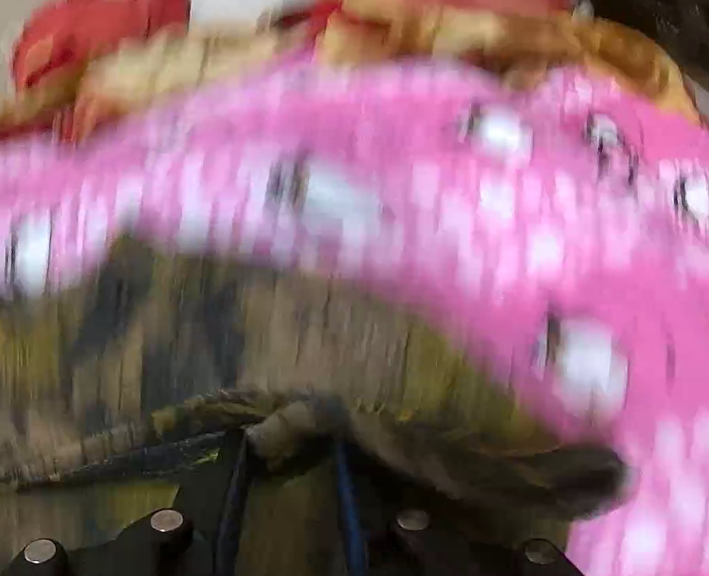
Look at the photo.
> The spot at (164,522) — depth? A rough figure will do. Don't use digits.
Seven centimetres.
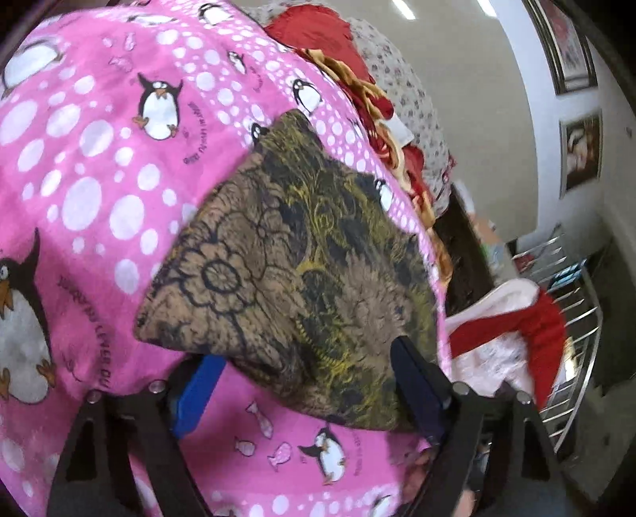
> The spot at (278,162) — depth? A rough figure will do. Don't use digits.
Sixteen centimetres.
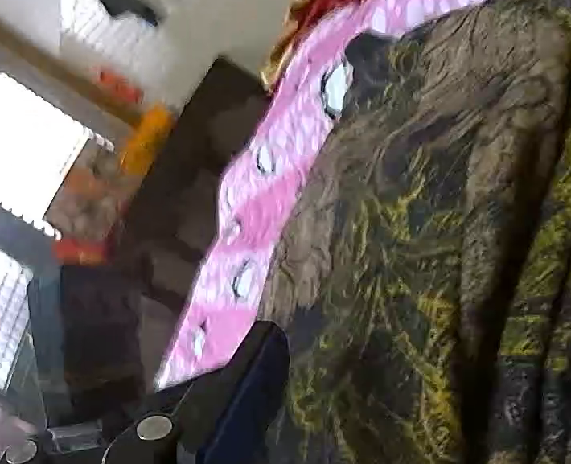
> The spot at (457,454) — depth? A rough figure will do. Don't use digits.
Nine centimetres.
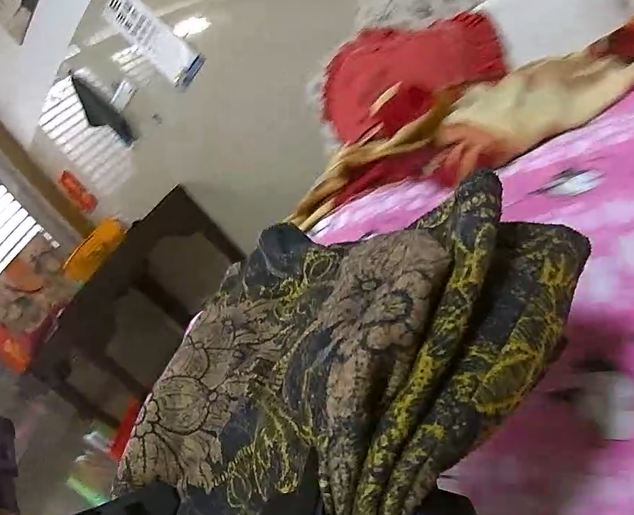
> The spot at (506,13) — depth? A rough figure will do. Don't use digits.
Sixty-two centimetres.
